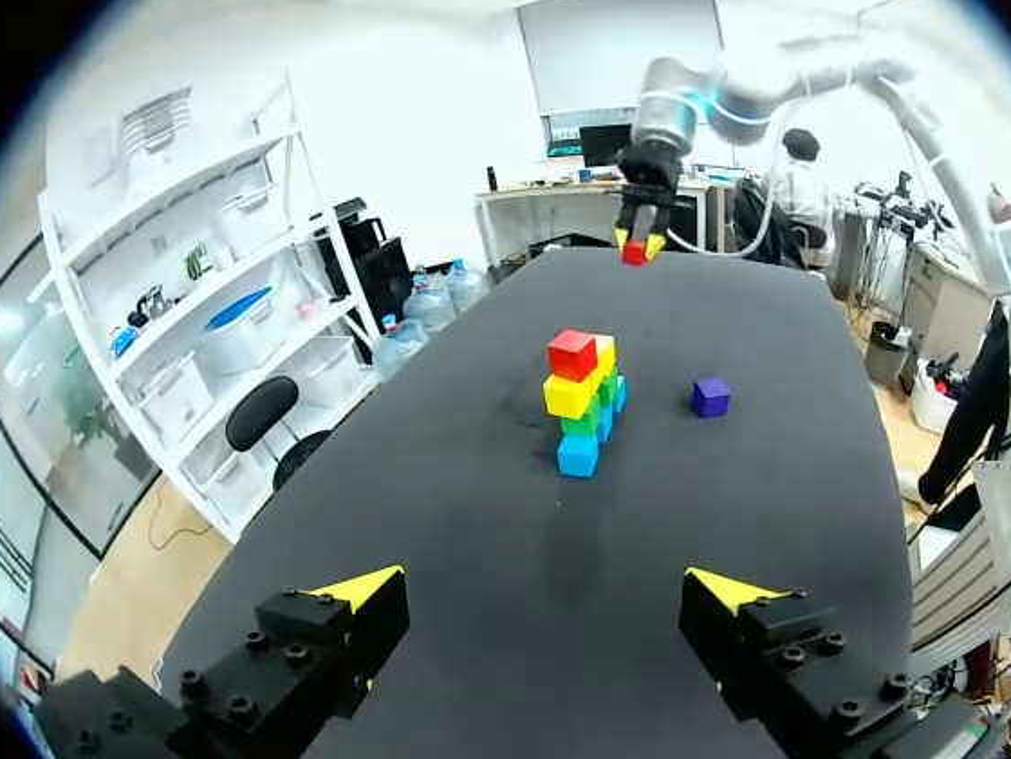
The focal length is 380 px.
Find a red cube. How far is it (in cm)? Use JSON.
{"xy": [571, 349], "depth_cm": 30.2}
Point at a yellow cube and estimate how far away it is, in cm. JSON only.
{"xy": [567, 398], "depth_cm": 31.5}
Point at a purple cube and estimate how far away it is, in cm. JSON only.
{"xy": [712, 391], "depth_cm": 37.2}
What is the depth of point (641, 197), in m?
0.461
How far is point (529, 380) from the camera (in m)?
0.485
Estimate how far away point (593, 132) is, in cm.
226.9
